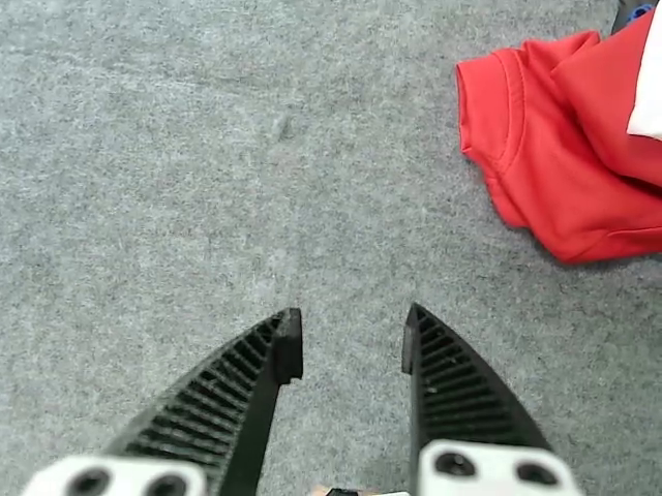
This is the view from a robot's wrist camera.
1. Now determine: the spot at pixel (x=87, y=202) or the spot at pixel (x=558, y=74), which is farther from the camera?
the spot at pixel (x=87, y=202)
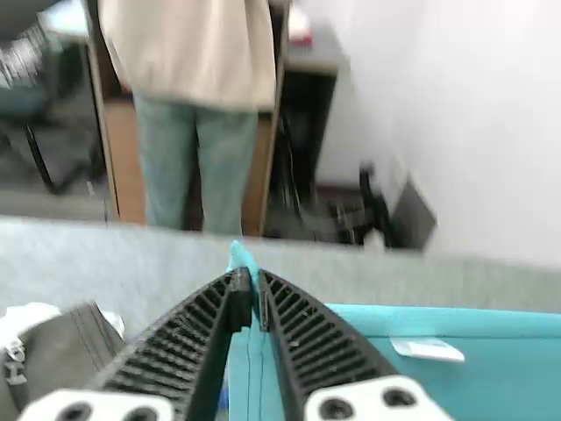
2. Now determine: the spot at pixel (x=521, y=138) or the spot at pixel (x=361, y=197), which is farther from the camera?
the spot at pixel (x=361, y=197)
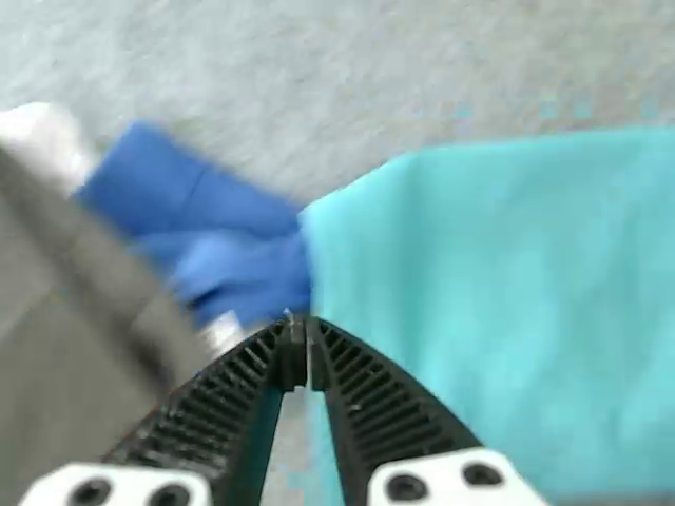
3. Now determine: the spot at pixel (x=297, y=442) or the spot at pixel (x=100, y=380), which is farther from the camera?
the spot at pixel (x=297, y=442)
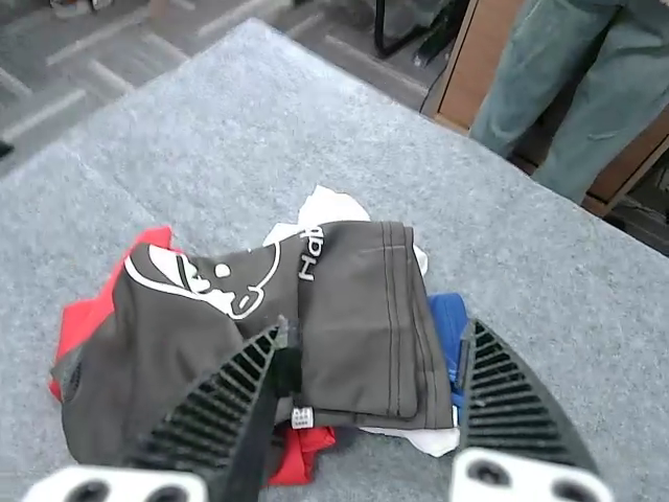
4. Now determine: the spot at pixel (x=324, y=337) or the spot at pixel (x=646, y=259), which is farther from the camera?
the spot at pixel (x=646, y=259)
